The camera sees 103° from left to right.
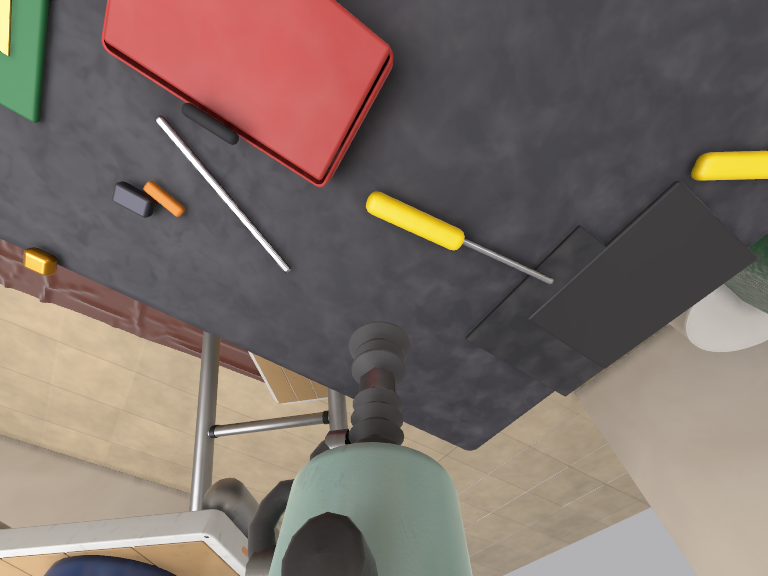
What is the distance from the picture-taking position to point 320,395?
55.50 inches

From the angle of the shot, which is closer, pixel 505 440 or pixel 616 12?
pixel 616 12

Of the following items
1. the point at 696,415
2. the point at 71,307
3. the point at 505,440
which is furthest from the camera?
the point at 505,440

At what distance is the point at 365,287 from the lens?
0.438 metres

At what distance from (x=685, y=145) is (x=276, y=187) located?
1.553 ft

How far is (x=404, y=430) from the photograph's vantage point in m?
1.745

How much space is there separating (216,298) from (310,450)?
5.640ft

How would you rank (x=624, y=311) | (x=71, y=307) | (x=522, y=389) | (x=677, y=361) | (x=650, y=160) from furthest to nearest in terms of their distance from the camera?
(x=71, y=307) > (x=677, y=361) > (x=522, y=389) > (x=624, y=311) > (x=650, y=160)

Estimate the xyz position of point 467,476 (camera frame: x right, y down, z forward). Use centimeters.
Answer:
(54.0, 122.0, 196.3)

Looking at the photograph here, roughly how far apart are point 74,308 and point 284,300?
1539 millimetres

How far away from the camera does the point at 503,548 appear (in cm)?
245.6

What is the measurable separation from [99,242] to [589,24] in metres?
0.624

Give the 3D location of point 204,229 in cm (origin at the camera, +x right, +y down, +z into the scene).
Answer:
(-23.6, -7.7, 39.8)

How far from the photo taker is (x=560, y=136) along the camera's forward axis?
33.9 cm

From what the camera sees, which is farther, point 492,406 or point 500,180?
point 492,406

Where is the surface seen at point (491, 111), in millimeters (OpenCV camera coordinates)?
(116, -191, 328)

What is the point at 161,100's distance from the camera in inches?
12.90

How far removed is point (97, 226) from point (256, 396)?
4.680 feet

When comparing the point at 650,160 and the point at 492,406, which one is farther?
the point at 492,406

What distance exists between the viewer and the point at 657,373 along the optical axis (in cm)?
130.4

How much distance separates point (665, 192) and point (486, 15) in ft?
0.946

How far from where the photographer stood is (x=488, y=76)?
0.313m

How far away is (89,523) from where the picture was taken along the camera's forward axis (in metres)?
0.363
